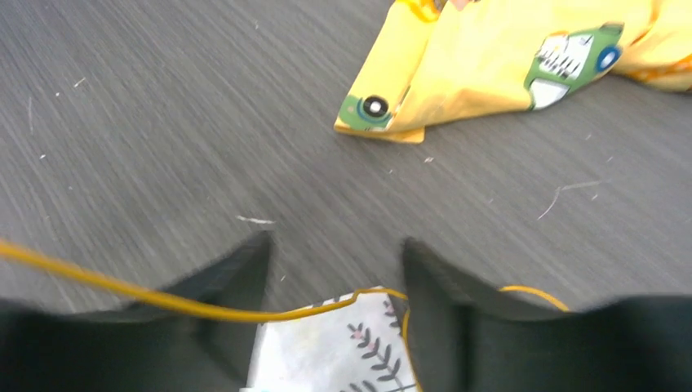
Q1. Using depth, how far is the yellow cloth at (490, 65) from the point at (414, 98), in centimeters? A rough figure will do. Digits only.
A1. 8

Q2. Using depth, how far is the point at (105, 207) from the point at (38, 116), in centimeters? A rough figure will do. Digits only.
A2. 10

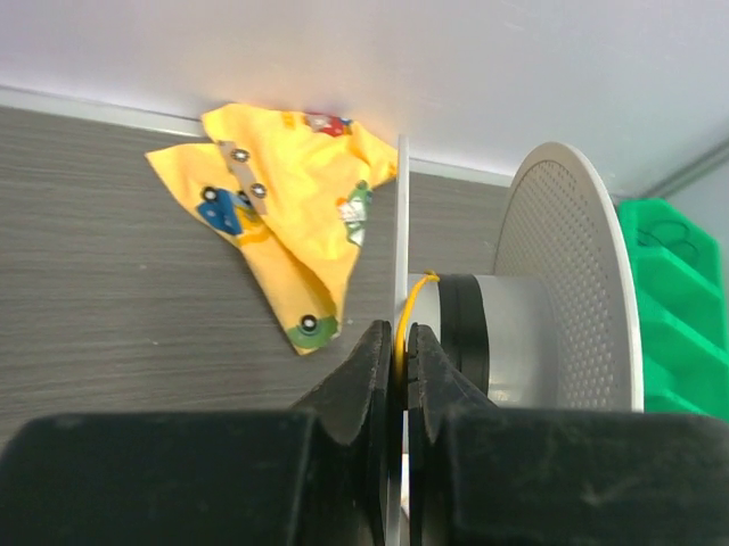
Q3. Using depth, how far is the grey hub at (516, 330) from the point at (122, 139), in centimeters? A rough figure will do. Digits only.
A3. 46

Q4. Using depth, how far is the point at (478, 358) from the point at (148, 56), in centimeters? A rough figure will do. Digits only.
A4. 46

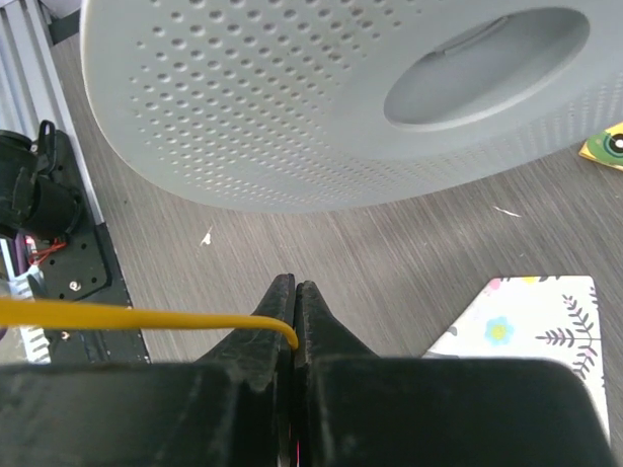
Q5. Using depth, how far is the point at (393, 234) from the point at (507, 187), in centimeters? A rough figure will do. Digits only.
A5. 11

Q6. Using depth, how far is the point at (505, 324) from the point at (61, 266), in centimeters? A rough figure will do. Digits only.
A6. 45

